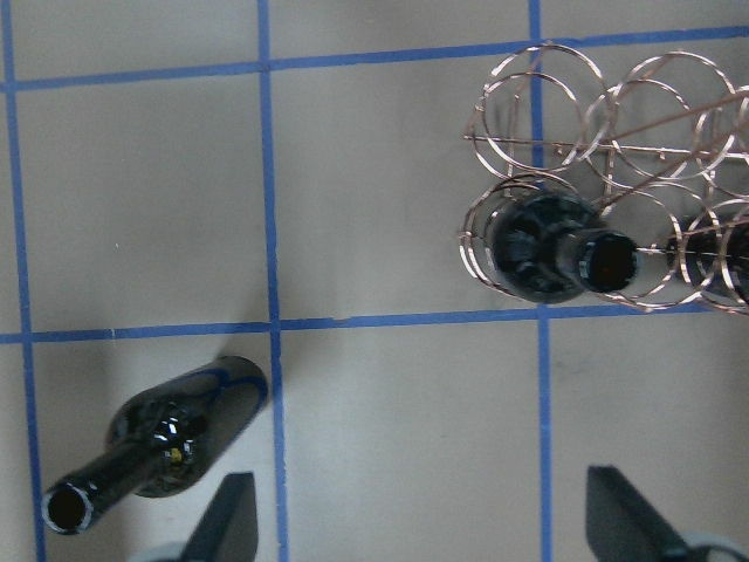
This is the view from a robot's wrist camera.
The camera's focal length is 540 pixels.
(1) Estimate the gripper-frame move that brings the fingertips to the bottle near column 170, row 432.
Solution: Move 5.6 in to the left, 2.1 in down and 6.9 in forward.
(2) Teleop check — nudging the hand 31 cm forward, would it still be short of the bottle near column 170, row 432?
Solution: no
